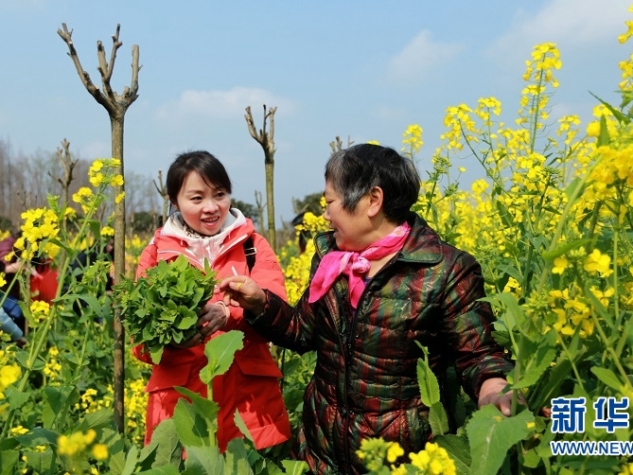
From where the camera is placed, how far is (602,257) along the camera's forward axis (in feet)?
4.01

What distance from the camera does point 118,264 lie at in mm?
2483

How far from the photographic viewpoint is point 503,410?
1.49 metres

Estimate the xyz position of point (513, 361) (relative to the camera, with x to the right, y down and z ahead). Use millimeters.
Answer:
(528, 334, 1804)

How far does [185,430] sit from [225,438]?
42 centimetres

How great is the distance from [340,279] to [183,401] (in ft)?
1.78

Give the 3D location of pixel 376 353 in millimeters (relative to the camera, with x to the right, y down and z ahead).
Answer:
(162, 314, 1824)

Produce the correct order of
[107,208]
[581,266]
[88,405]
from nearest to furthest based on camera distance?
[581,266] → [88,405] → [107,208]

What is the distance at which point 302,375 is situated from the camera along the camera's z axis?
3.26 m

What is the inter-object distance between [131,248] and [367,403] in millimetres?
6864

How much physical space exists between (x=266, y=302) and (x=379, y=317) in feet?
1.31

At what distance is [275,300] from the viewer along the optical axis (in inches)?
81.5

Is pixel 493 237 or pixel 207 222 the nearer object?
pixel 207 222

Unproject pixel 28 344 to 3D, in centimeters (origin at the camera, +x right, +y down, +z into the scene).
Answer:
(-91, 34, 214)

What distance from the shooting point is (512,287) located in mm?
2263

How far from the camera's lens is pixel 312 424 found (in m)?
1.98

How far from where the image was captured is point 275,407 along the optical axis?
89.2 inches

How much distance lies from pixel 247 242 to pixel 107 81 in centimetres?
76

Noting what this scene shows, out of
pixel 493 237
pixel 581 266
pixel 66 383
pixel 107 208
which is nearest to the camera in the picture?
pixel 581 266

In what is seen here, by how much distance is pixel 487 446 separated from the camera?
1.30 m

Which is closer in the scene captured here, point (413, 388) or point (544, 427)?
point (544, 427)

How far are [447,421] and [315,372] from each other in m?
0.49

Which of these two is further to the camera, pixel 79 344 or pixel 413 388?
pixel 79 344
